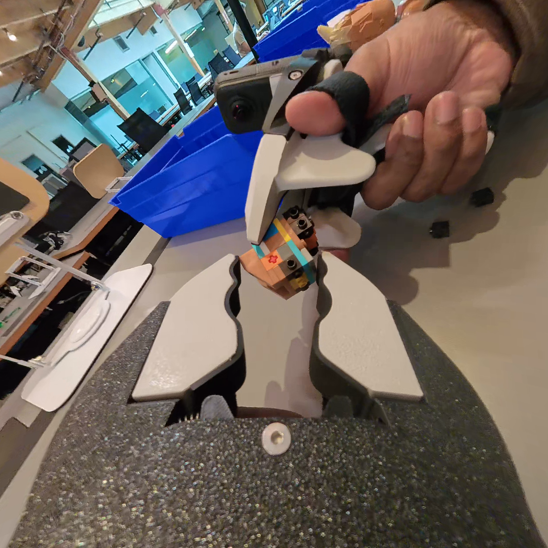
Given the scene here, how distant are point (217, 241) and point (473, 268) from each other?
28.6 centimetres

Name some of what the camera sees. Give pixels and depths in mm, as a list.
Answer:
- model (283, 262): 120 mm
- white flat board (84, 328): 377 mm
- grey table (475, 328): 127 mm

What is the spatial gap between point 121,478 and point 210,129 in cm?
52.4

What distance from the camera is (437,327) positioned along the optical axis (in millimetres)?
136

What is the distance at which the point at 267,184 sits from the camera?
0.12m

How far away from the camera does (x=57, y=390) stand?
1.041ft

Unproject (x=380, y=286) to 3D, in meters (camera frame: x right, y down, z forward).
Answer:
(0.076, 0.008, 0.170)

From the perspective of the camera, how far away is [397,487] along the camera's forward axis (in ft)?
0.14

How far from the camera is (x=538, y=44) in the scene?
0.13 meters

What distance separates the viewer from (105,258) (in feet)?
5.87

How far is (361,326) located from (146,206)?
0.39m

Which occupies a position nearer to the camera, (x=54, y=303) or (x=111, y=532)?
(x=111, y=532)

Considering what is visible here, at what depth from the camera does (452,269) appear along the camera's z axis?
5.93 inches

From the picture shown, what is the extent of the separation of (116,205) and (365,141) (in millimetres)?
402

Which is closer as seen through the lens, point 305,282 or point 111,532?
point 111,532

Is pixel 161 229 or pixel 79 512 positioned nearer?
pixel 79 512

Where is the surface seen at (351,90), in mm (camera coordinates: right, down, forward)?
(38, -89, 116)

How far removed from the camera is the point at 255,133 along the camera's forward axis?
43.0cm
